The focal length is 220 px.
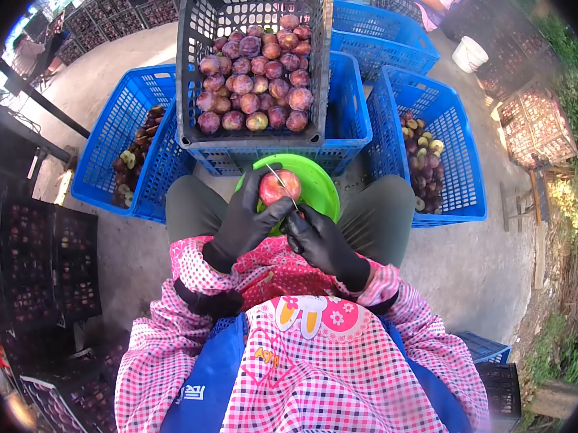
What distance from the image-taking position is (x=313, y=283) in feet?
1.21

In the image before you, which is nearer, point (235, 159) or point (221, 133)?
point (221, 133)

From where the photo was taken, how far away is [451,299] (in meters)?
0.76

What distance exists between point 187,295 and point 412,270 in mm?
823

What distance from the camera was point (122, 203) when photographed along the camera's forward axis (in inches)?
28.80

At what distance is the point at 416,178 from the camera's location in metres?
0.74

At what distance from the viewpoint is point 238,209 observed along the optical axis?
29.0 cm

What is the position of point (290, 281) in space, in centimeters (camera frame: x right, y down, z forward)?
(0.2, 10.9, 36.1)

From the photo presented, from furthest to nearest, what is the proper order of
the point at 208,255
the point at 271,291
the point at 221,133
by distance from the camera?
the point at 221,133 → the point at 271,291 → the point at 208,255

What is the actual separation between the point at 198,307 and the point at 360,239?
329 mm

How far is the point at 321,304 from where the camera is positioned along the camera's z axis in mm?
269

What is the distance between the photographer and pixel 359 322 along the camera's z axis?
255mm

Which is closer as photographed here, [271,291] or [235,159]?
[271,291]

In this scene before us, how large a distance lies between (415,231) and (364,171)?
0.33 metres

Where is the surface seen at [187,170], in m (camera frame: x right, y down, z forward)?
(-0.392, -0.180, 0.778)

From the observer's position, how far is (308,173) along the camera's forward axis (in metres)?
0.62

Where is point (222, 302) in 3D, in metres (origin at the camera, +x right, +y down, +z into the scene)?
(-0.112, 0.145, 0.342)

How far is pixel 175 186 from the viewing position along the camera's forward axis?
18.23 inches

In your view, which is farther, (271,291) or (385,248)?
(385,248)

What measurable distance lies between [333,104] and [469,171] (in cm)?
59.1

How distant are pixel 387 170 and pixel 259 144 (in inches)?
16.36

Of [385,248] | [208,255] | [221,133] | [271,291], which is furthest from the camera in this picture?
[221,133]

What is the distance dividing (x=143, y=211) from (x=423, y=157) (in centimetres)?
97.8
